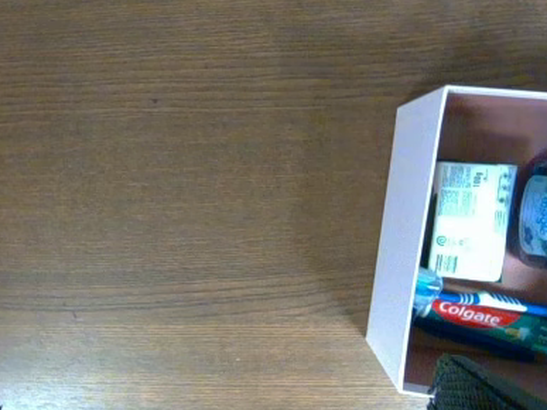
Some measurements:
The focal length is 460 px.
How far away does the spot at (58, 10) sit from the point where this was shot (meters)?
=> 0.366 m.
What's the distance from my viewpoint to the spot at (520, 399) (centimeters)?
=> 7.6 cm.
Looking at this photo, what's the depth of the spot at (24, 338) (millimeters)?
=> 381 mm.
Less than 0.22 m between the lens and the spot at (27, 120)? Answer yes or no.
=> No.
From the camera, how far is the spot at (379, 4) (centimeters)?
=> 37.1 cm.
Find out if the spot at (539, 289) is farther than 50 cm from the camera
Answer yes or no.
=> No.
